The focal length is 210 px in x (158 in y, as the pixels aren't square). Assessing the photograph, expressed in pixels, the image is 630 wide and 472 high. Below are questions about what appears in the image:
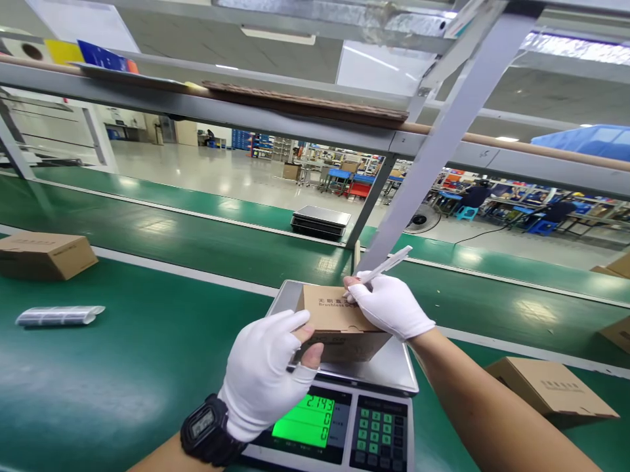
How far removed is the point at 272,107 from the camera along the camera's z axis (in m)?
0.341

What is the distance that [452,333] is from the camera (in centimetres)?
57.3

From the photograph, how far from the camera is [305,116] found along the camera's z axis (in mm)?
339

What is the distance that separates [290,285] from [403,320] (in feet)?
0.918

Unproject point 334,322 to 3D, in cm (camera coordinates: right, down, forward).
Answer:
(2.5, 14.9, 26.6)

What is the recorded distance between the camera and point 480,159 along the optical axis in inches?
12.98

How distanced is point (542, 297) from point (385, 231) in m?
0.993

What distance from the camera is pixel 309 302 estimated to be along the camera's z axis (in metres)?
0.299

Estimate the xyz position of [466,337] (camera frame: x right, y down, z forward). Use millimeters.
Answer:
(421, 374, 564)

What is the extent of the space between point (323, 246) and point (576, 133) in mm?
774

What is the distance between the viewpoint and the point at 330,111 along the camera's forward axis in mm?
327

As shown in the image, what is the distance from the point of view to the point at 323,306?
29.4 cm

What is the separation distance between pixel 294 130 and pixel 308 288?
1.168 ft

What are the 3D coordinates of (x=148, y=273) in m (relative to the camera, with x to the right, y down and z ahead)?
(-0.479, 0.144, 0.601)

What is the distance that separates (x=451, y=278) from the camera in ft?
2.850

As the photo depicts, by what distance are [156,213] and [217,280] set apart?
70.3 cm

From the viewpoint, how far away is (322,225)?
3.167 ft
